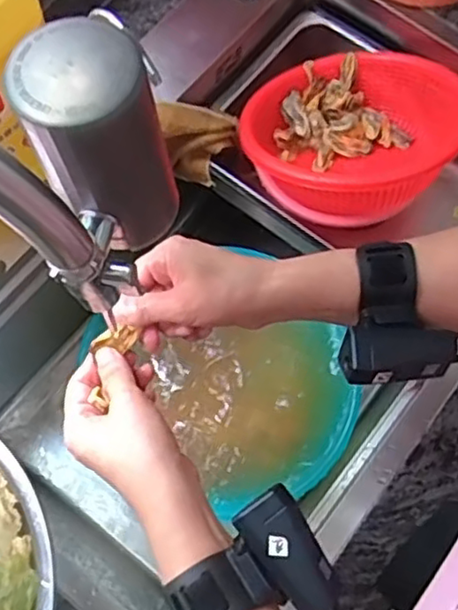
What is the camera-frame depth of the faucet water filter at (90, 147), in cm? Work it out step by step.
Edge pixels: (45, 24), (157, 243)
Actual span across the view ≈ 12.3 cm
Apparent span = √((157 − 45)² + (243 − 24)²) = 246 px
Focal length ≈ 650 px
Depth = focal length × actual span ÷ apparent span = 650 × 12.3 ÷ 246 = 32.5 cm
